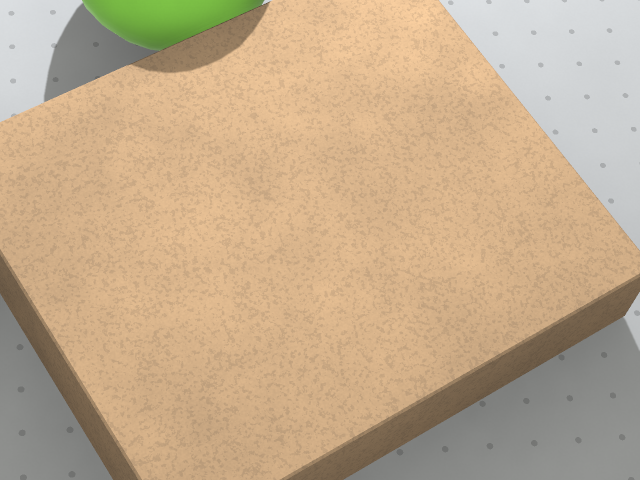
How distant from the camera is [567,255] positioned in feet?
1.713

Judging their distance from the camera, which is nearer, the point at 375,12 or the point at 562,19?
the point at 375,12

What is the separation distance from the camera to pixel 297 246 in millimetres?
512

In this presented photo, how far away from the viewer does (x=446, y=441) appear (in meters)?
0.525

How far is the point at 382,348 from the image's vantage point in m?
0.498

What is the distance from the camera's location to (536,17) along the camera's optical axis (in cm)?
61.6

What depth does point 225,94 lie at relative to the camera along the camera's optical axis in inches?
21.18

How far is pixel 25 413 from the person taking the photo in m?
0.513

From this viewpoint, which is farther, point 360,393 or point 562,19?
point 562,19

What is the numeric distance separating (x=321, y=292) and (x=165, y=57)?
10.3 cm

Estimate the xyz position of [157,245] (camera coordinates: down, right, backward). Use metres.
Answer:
(0.002, -0.052, -0.507)

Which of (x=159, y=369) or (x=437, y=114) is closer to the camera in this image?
(x=159, y=369)

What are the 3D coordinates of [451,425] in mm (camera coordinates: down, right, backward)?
(62, 44, -528)

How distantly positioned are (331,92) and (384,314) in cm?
8.6

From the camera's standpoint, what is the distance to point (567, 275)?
518 mm

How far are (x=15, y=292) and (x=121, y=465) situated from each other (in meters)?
0.068

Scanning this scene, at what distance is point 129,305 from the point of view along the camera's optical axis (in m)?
0.495

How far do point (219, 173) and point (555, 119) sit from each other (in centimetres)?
14.2

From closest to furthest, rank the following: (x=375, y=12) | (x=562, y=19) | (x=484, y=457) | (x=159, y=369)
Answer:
1. (x=159, y=369)
2. (x=484, y=457)
3. (x=375, y=12)
4. (x=562, y=19)

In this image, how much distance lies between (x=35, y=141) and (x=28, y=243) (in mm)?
38

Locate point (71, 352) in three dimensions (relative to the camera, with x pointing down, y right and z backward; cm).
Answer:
(3.4, -7.6, -48.6)

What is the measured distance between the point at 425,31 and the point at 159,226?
123mm

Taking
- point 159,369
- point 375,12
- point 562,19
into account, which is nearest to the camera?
point 159,369
